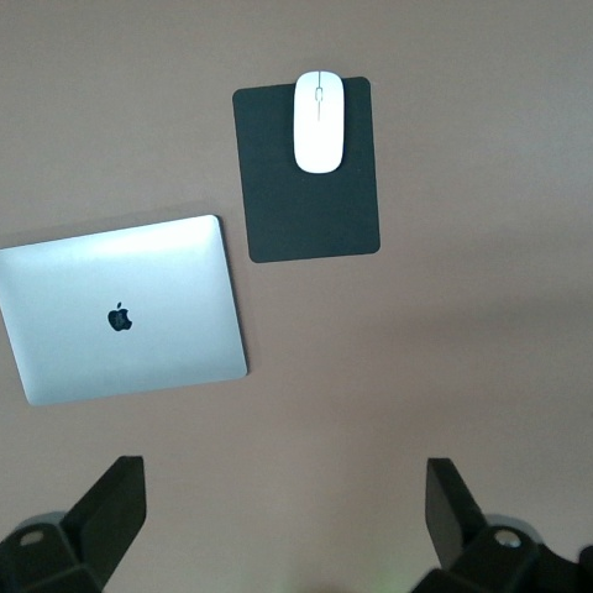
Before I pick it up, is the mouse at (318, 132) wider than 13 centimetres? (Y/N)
N

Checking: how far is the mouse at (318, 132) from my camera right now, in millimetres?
556 millimetres

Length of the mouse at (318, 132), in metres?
0.113 metres

